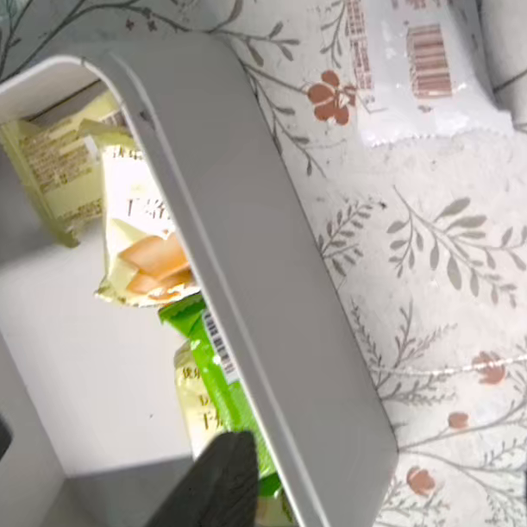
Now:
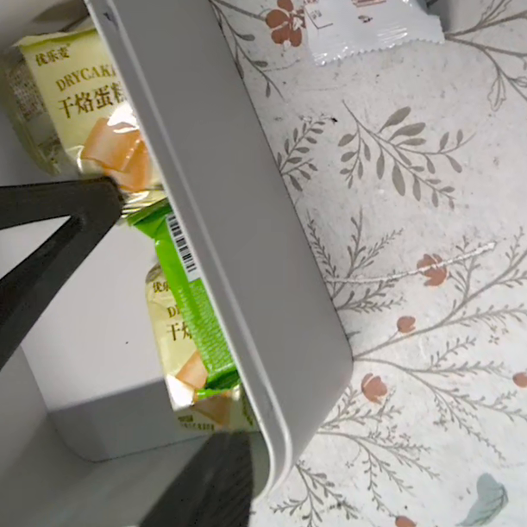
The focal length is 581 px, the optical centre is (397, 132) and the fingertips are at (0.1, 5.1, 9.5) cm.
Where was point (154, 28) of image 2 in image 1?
[191, 117]
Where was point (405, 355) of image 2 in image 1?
[456, 452]
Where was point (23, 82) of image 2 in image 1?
[39, 152]
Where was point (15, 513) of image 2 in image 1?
out of view
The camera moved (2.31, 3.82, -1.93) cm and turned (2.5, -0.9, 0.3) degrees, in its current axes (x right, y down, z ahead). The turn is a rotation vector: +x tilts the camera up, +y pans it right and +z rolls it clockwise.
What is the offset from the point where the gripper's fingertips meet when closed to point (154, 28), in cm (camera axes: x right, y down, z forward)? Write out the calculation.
Same point in image 1: (191, 117)
Lens distortion: small
Corrected for the turn = (191, 117) rotated by (-2.5, 0.9, -0.3) degrees = (201, 143)
Disparity in y = 143 - 28 = 115 px
Pixels from centre = 143 - 132 = 11 px
Depth = (focal length * move down - pixels from centre * move ahead) / disparity = (581 * 3.82 - 11 * (-1.93)) / 115 = (2219.42 - (-21.23)) / 115 = 2240.65 / 115 = 19.5 cm
Right of the camera ≈ -8.1 cm
Down from the camera ≈ -3.3 cm
From the fingertips = (right, down, depth) - fingertips = (-8.1, -3.3, 19.5) - (0.1, 5.1, 9.5) = (-8.2, -8.4, 10.0) cm
Would closing now pinch that exact spot? no
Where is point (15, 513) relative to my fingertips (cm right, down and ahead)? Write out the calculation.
Same point in image 1: out of view, so can't triangulate
Estimated depth ≈ 26.6 cm
Right of the camera ≈ -17.5 cm
Down from the camera ≈ 16.3 cm
From the fingertips = (right, down, depth) - fingertips = (-17.5, 16.3, 26.6) - (0.1, 5.1, 9.5) = (-17.6, 11.2, 17.1) cm
Would closing now pinch that exact spot? no
